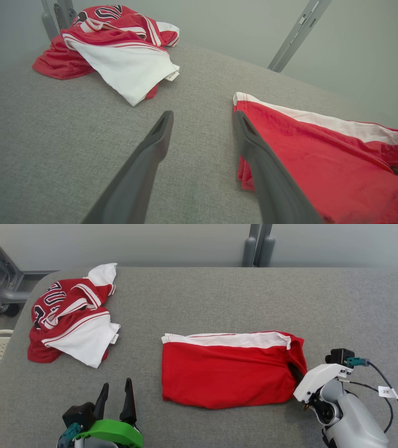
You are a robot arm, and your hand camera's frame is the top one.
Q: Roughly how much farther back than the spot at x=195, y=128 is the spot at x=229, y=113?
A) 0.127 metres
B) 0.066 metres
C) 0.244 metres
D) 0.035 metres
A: D
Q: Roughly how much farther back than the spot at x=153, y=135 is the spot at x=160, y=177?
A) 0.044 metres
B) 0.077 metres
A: B
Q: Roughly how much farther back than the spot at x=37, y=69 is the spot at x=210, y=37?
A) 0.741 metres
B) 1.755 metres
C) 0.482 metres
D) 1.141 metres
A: C
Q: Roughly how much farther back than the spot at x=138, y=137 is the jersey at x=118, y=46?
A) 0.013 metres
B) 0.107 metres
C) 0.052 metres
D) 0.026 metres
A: C
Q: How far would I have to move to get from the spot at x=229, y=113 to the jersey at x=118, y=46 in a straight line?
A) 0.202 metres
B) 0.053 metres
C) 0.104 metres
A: A
